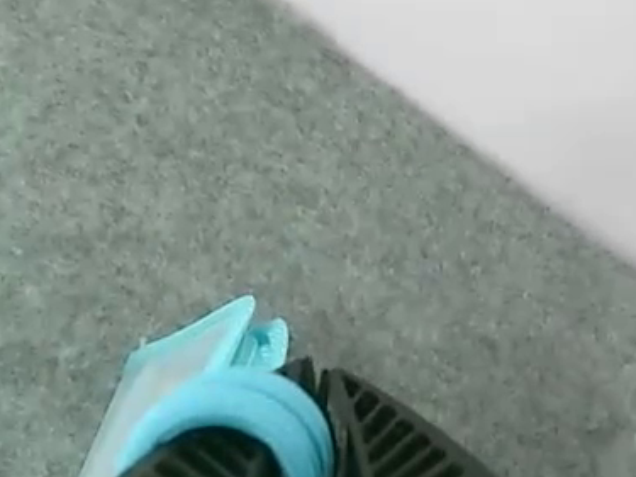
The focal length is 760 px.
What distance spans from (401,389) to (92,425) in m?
0.14

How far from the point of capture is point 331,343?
0.36m

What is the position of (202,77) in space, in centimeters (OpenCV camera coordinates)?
(-5.8, -8.2, 39.9)

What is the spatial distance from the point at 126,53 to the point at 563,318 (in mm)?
262

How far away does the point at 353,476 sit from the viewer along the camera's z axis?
111 millimetres

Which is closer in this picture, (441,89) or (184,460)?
(184,460)

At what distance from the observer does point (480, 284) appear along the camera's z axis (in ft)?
1.29

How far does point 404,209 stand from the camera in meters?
0.40

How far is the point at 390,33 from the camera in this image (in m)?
0.39

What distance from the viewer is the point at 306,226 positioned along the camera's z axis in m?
0.38

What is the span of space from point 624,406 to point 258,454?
32.7 centimetres

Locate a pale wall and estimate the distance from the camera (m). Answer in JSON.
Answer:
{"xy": [582, 55], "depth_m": 0.342}

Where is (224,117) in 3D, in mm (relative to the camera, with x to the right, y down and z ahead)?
(-47, -61, 393)

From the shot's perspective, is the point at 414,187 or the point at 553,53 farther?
the point at 414,187

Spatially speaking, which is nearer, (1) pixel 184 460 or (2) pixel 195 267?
(1) pixel 184 460

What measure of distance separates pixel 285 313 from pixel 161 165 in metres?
0.09

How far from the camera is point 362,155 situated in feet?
1.33

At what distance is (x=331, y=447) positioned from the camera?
0.391 feet
